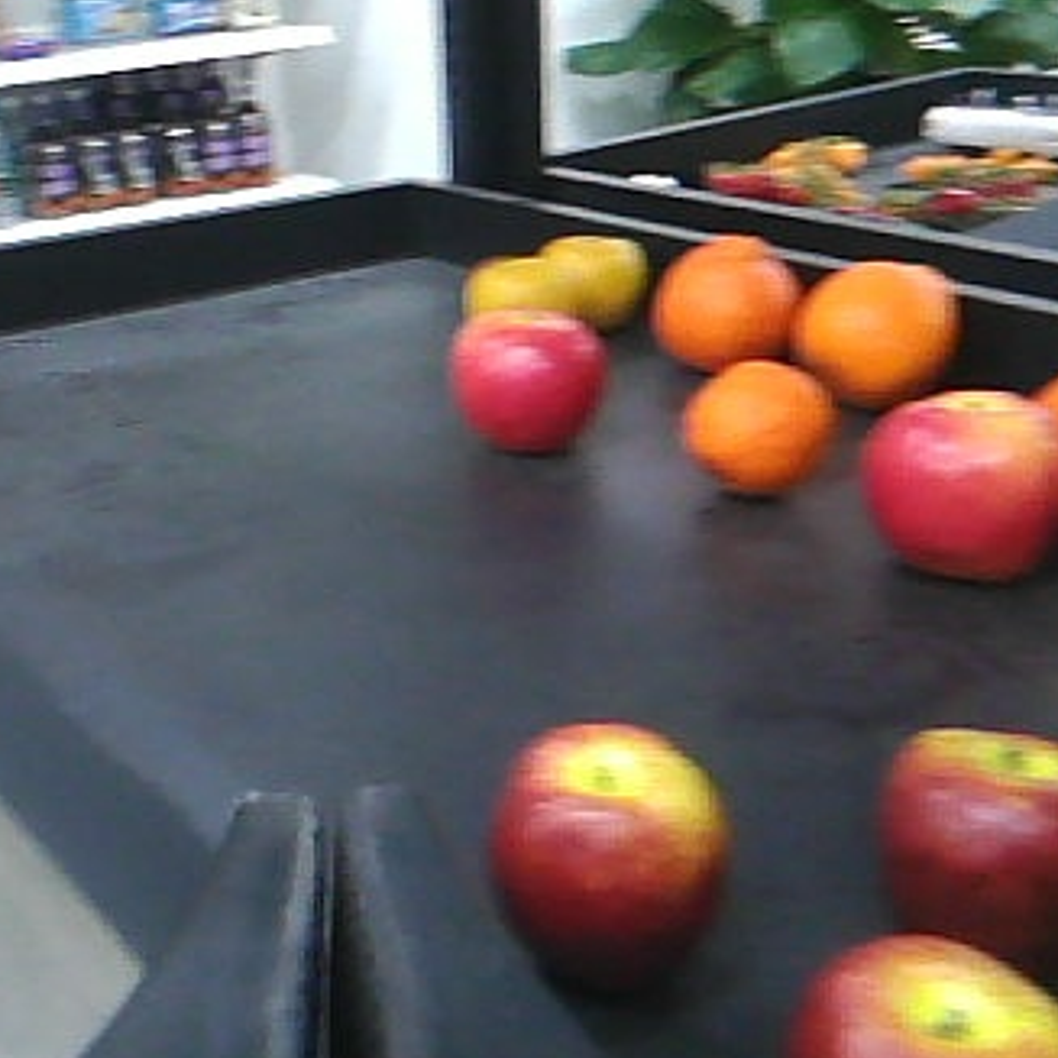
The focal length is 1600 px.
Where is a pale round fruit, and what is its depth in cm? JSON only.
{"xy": [606, 263], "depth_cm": 122.4}
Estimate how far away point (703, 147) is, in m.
1.71
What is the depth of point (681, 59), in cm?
288.6
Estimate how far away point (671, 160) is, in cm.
168.9
